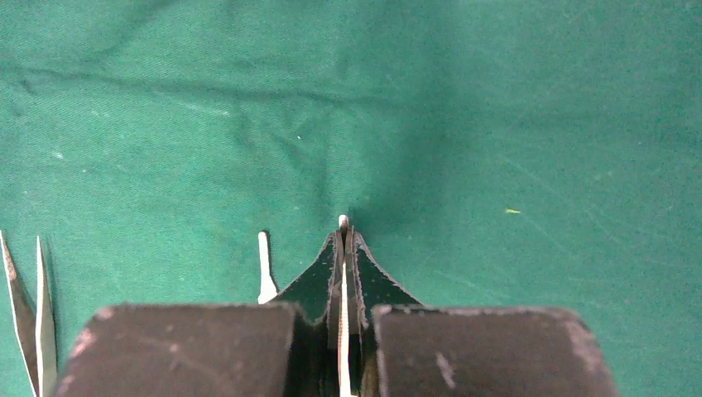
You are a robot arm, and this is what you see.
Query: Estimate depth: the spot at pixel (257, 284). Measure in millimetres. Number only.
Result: 166
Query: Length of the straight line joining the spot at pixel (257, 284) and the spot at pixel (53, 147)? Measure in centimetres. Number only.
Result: 10.5
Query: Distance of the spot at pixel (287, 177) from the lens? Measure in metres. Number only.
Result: 0.149
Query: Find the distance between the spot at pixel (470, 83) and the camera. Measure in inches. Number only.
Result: 5.2
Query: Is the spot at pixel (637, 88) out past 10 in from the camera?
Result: No.
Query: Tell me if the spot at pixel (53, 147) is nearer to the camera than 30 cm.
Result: Yes.
